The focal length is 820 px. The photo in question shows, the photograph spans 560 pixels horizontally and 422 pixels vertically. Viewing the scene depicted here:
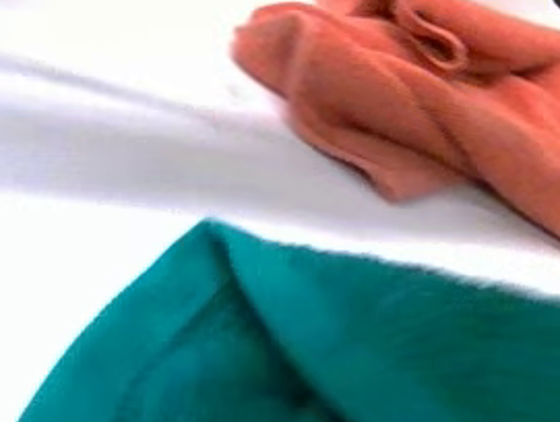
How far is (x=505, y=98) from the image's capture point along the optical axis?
1.914 feet

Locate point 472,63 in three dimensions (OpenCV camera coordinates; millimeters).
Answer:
(141, -108, 592)

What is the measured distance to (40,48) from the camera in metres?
0.411

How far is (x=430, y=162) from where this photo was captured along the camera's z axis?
43.3cm

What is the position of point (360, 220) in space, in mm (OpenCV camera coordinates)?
(37, 4, 372)

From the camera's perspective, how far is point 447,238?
384 mm

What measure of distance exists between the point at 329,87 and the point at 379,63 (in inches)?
1.18

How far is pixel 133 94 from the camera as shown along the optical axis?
15.81 inches

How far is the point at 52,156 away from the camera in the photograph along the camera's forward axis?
0.334 m

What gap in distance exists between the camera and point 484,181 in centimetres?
44.0

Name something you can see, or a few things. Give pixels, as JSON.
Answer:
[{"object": "orange cloth", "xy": [552, 149]}]

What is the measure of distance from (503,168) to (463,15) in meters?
0.189

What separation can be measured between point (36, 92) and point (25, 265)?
12.2 cm

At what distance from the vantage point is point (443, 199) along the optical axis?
41.7 centimetres
